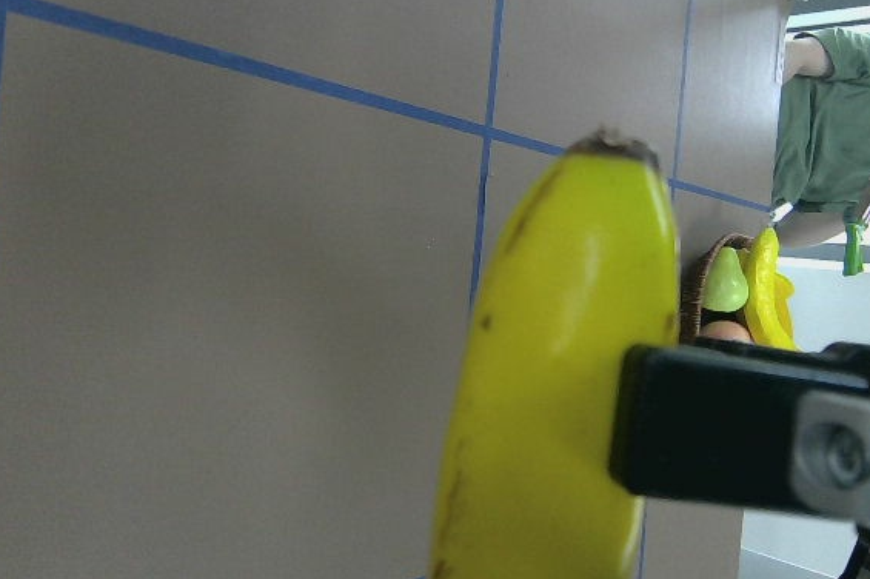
From the camera's view, can you rule out the banana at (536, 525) being to the left of the green pear?
No.
To line the green pear up horizontally with the banana in the image, which way should it slide, left or right?
Left.
